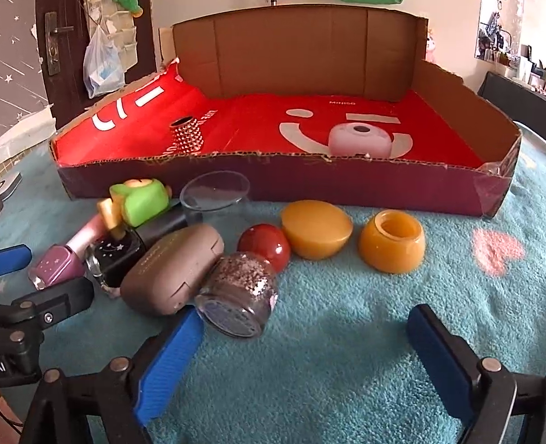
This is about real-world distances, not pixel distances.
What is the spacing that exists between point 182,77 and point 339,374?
1.425ft

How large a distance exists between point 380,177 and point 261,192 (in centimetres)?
7.4

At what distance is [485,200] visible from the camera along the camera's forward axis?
0.461 ft

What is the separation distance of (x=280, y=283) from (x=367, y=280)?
4.3 cm

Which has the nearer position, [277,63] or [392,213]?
[392,213]

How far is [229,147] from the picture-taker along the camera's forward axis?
0.801 feet

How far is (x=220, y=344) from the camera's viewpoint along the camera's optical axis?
10.9 cm

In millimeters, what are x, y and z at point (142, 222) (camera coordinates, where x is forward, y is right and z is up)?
(154, -79, 0)

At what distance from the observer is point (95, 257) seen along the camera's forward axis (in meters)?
0.131

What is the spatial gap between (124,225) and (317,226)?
0.113 meters

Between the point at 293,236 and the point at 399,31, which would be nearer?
the point at 293,236

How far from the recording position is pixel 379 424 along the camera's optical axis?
0.247ft

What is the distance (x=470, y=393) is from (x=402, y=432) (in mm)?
38

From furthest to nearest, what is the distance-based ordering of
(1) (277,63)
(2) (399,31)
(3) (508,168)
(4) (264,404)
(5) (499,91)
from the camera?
(5) (499,91), (1) (277,63), (2) (399,31), (3) (508,168), (4) (264,404)

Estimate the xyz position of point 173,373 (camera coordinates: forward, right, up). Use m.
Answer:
(0.081, -0.036, -0.052)

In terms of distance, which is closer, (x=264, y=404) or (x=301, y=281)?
(x=264, y=404)

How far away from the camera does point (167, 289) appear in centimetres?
10.1

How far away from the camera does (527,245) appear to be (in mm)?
129

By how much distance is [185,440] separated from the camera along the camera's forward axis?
7.6 cm

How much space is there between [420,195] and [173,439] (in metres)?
0.181

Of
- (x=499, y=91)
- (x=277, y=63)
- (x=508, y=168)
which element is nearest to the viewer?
(x=508, y=168)

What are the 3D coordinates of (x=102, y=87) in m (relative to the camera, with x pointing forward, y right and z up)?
(0.862, -0.703, 0.540)

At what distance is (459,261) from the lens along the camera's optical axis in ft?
0.426
